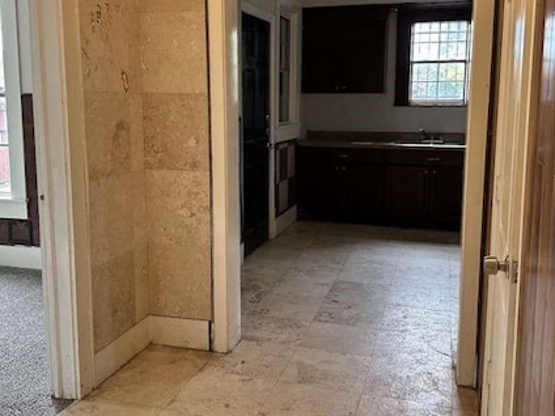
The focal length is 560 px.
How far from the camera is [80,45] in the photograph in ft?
8.03

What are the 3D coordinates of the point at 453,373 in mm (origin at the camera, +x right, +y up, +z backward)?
(895, -838, -2915)

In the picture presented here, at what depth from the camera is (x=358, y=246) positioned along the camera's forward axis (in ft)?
17.3

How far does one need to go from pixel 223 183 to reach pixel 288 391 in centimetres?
108

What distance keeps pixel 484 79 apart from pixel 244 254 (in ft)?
9.19

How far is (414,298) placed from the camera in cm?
396

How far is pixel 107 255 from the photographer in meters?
2.81

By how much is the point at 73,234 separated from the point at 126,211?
1.45ft

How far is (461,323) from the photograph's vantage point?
2.75m

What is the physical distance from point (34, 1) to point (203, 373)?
1924 millimetres

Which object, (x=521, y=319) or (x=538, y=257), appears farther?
(x=521, y=319)

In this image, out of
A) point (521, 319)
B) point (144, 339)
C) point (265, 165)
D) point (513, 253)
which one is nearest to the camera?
point (521, 319)

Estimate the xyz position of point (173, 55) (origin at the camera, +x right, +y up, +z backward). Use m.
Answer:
(-0.54, 0.80, -2.90)

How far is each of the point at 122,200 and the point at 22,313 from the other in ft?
4.58

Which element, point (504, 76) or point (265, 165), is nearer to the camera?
point (504, 76)

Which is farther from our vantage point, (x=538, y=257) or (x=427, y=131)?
(x=427, y=131)

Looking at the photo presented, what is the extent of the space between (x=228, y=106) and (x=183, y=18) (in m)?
0.50

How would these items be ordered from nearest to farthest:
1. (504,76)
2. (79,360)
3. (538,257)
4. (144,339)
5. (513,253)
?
(538,257)
(513,253)
(504,76)
(79,360)
(144,339)

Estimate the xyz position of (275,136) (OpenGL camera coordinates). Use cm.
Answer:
(-2, 70, -549)

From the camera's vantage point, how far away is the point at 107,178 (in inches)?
108

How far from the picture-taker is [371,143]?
617 cm

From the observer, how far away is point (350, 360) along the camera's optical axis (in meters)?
3.07

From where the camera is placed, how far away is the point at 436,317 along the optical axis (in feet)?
11.9
